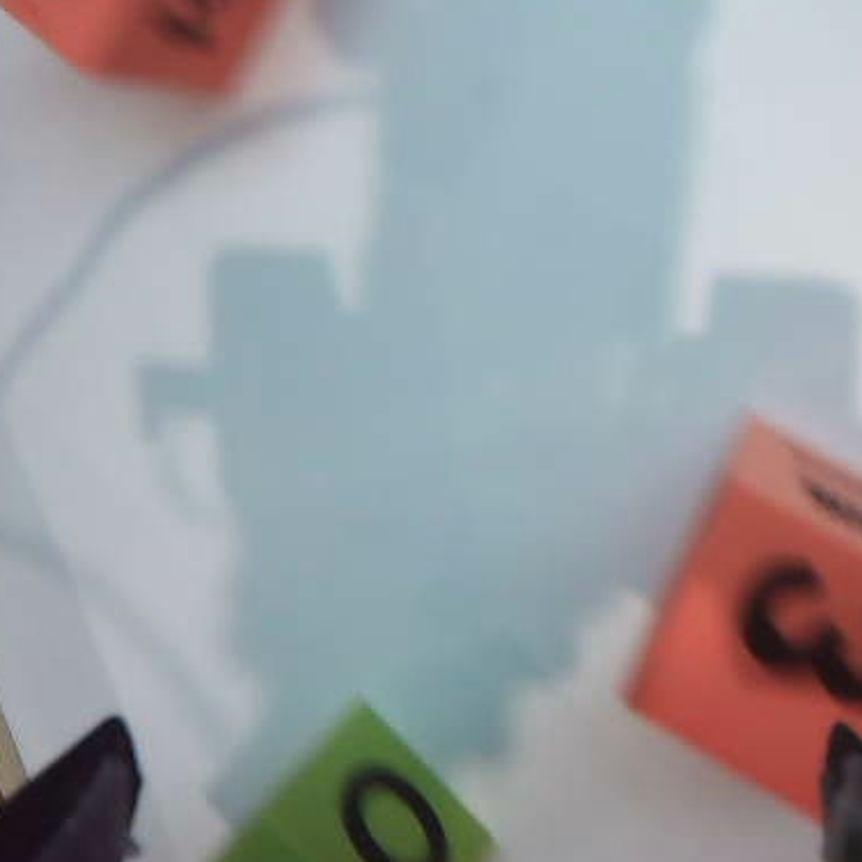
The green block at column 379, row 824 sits 17.5 cm from the gripper's fingertips.
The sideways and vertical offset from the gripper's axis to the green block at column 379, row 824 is 3.8 cm to the left and 14.1 cm down.
